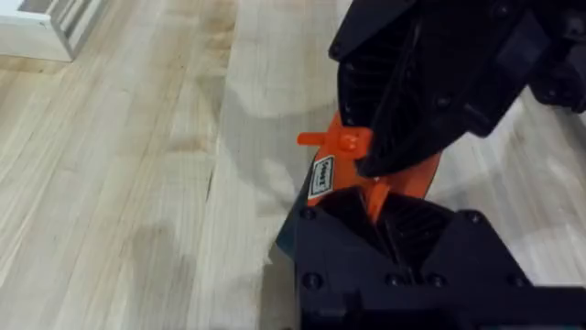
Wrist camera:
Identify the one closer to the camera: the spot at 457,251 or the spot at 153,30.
spot at 457,251

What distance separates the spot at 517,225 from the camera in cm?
31.8

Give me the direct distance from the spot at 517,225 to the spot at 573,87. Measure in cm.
13.0

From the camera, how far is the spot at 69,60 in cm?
36.5

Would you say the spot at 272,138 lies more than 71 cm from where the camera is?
No.

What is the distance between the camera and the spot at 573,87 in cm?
28.1

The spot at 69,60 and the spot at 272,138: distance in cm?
24.1

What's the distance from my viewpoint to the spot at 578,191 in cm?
34.7

